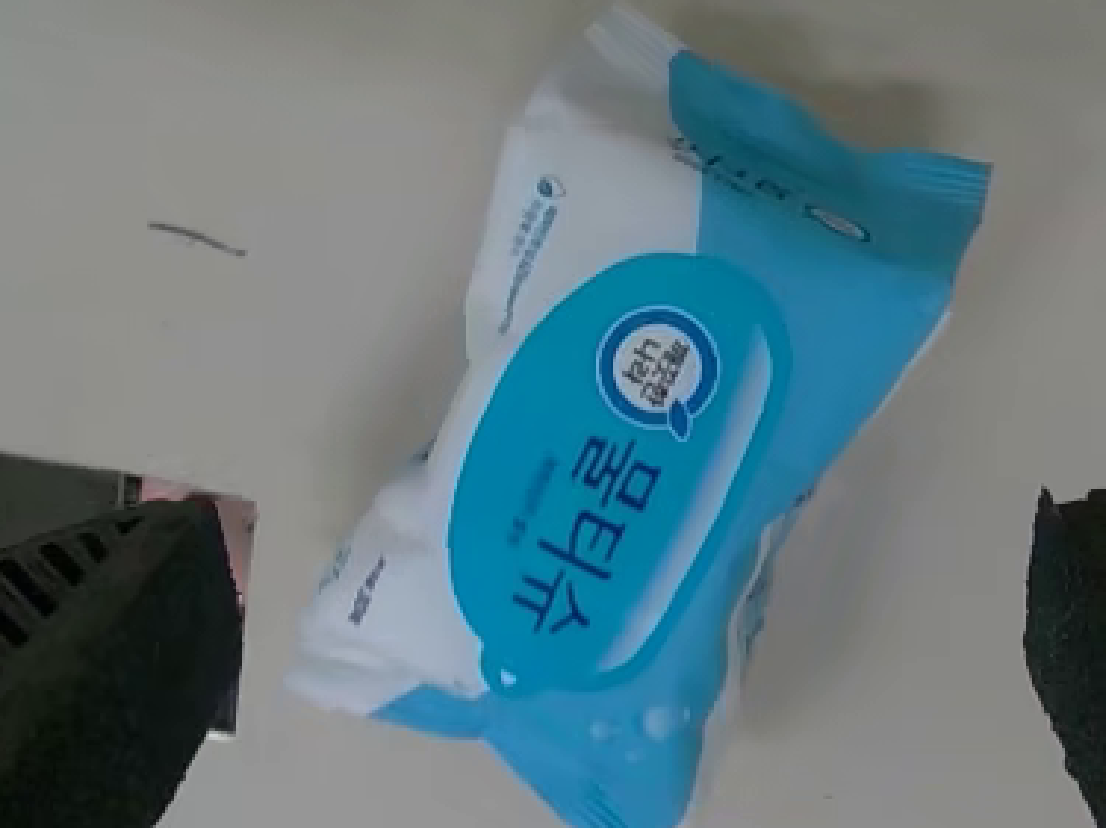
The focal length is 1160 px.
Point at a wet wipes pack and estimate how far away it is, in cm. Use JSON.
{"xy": [709, 284], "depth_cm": 19.3}
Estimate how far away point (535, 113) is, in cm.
20.5
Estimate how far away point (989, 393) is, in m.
0.245
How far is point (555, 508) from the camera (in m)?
0.198
